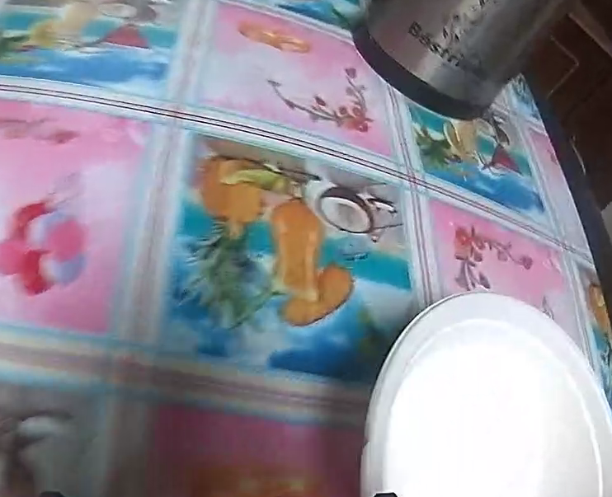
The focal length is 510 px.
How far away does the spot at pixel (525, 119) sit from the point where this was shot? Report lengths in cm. about 45.2 cm
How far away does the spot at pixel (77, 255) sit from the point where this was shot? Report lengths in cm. about 19.9 cm
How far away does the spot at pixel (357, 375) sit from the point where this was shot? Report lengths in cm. about 22.2 cm
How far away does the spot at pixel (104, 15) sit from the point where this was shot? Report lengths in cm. about 29.8 cm
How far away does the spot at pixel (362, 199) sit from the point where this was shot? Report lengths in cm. about 28.5 cm
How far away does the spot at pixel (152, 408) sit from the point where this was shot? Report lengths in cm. about 17.7 cm
